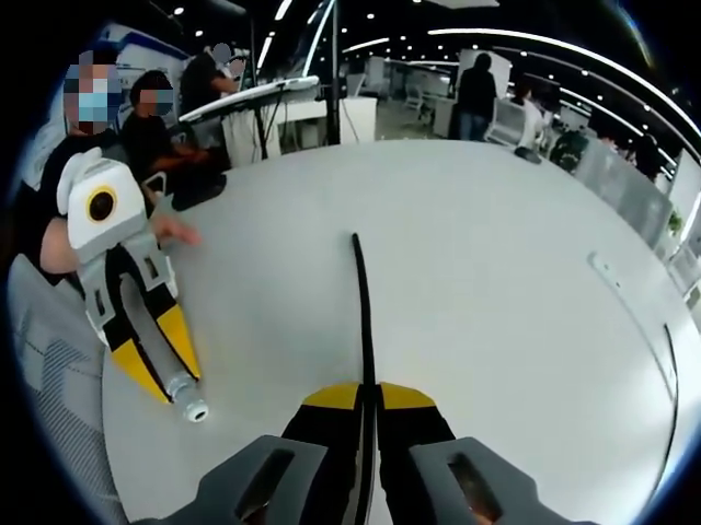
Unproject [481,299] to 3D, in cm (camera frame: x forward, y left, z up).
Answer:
(16.5, -9.6, -2.1)

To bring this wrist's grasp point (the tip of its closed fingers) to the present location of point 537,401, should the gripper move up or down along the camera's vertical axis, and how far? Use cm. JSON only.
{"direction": "down", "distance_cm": 2.5}

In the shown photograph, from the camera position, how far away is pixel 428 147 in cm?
44.1

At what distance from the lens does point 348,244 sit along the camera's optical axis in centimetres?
20.7

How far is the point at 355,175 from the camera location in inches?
12.35

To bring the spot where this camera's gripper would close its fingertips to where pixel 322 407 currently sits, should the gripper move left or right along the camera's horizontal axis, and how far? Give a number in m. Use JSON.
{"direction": "left", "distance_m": 0.018}

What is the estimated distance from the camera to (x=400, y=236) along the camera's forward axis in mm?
215

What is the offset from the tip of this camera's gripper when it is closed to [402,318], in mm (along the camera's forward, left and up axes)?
(29, -26, 30)

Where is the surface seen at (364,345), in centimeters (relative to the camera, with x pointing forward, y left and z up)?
(13.9, -0.3, -4.5)

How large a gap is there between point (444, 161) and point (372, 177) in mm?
172

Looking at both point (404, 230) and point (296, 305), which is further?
point (404, 230)

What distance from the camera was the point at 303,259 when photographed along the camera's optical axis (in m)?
0.19

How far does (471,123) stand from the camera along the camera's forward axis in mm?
2139

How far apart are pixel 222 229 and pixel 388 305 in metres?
0.20

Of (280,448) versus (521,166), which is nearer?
(280,448)

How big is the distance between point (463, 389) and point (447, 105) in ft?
13.60

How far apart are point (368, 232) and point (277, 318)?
0.12 meters

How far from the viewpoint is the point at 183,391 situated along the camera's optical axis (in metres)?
0.11

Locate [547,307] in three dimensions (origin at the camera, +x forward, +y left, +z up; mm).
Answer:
(156, -167, -32)

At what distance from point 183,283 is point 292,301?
11.7cm

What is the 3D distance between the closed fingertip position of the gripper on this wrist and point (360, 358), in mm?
14

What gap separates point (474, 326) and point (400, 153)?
357 mm

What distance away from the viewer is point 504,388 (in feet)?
0.38

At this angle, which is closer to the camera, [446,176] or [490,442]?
[490,442]

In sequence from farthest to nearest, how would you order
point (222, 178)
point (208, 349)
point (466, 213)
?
1. point (222, 178)
2. point (466, 213)
3. point (208, 349)

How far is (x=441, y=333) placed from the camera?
146 mm

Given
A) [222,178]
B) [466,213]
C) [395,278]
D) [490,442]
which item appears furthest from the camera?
[222,178]
